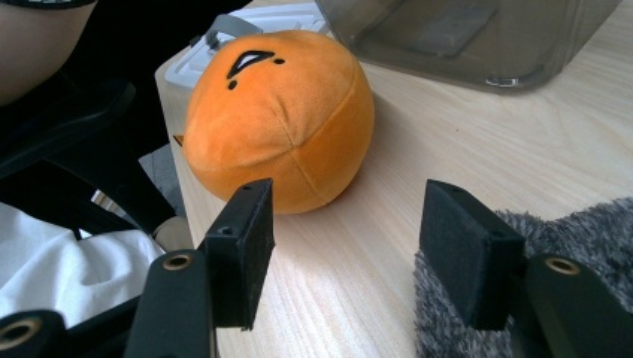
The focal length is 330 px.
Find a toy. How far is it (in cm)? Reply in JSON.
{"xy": [279, 112], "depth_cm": 15.5}
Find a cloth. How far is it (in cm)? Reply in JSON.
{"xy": [582, 224], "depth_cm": 13.3}
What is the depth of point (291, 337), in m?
0.180
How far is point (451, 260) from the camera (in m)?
0.084
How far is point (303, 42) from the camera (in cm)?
18.2
